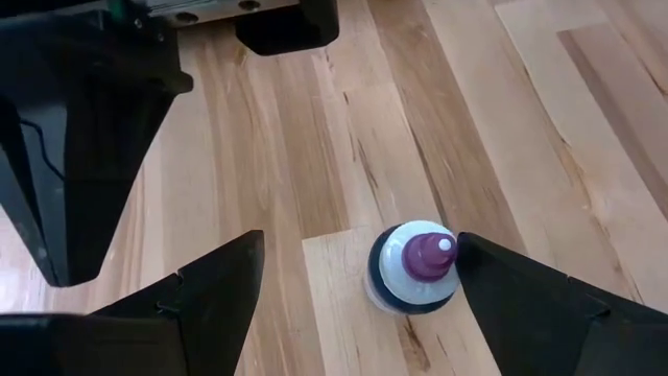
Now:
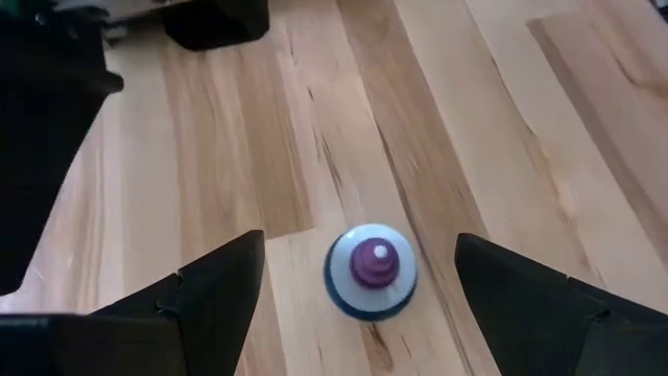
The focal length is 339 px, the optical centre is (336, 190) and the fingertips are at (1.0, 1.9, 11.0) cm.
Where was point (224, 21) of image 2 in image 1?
[300, 28]
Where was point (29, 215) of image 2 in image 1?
[101, 211]
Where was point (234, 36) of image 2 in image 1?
[306, 42]
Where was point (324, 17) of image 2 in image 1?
[358, 24]
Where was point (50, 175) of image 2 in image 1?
[122, 172]
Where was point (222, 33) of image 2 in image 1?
[290, 36]
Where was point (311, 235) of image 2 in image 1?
[348, 235]
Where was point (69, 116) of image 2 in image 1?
[142, 112]
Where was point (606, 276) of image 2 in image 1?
[640, 284]
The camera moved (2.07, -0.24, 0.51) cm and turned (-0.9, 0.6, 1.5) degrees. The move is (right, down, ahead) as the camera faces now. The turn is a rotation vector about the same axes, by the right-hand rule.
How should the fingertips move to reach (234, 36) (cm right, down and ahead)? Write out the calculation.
In image 1: (306, 42)
Lens distortion: small
With the camera's turn undone = (306, 42) rotated by (0.9, -0.6, -1.5) degrees = (298, 36)
Disparity in x = 298 − 234 = 64 px
Pixels from centre = 298 − 336 = -38 px
Depth = (focal length × move right − pixels from centre × move ahead) / disparity = (339 × 2.07 − (-38) × 0.51) / 64 = (701.73 − (-19.38)) / 64 = 721.11 / 64 = 11.3 cm
Right of the camera = (x − centre x) × depth / focal length = (234 − 336) × 11.3 / 339 = -3.4 cm
Down from the camera = (y − centre y) × depth / focal length = (36 − 190) × 11.3 / 339 = -5.1 cm
From the fingertips = (right, down, depth) − fingertips = (-3.4, -5.1, 11.3) − (1.0, 1.9, 11.0) = (-4.4, -7.0, 0.3) cm
Is that point where the fingertips would close? no
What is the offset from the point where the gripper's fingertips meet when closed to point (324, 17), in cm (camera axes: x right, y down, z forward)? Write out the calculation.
In image 1: (358, 24)
Lens distortion: small
With the camera's turn undone = (358, 24) rotated by (0.9, -0.6, -1.5) degrees = (350, 17)
Disparity in x = 350 − 324 = 26 px
Pixels from centre = 350 − 336 = 14 px
Depth = (focal length × move right − pixels from centre × move ahead) / disparity = (339 × 2.07 − 14 × 0.51) / 26 = (701.73 − 7.14) / 26 = 694.59 / 26 = 26.7 cm
Right of the camera ≈ -1.0 cm
Down from the camera ≈ -13.8 cm
From the fingertips = (right, down, depth) − fingertips = (-1.0, -13.8, 26.7) − (1.0, 1.9, 11.0) = (-2.0, -15.7, 15.7) cm
Is that point where the fingertips would close? no
